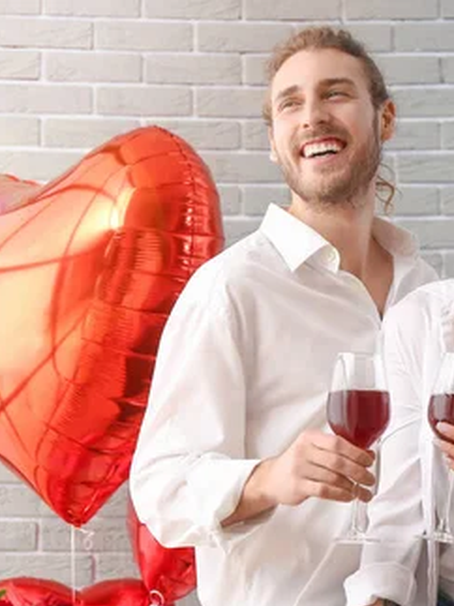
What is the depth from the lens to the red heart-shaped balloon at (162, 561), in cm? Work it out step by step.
Edges: (129, 504), (182, 598)
True span across the view ≈ 23.1 cm
Span in the image = √((182 - 129)² + (598 - 504)²) = 108 px
Focal length ≈ 1500 px
Distance = focal length × true span / span in the image = 1500 × 23.1 / 108 = 320.8 cm
